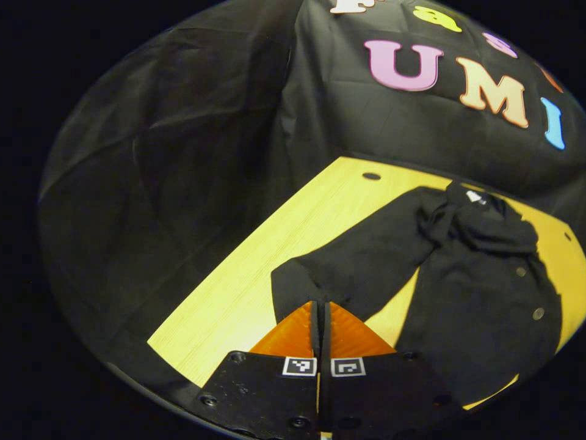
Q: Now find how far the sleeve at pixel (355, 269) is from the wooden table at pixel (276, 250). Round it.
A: 4 in
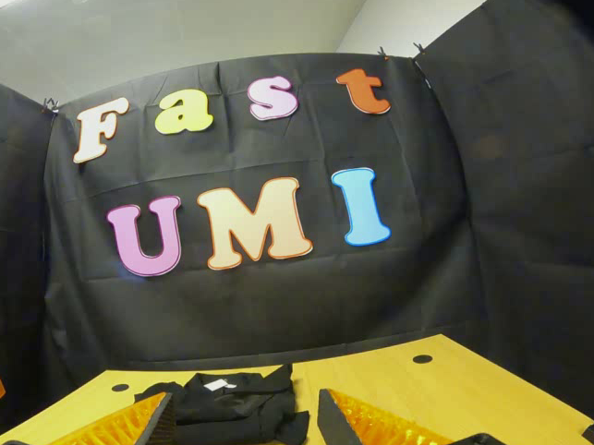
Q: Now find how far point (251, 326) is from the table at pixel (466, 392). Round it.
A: 28 in
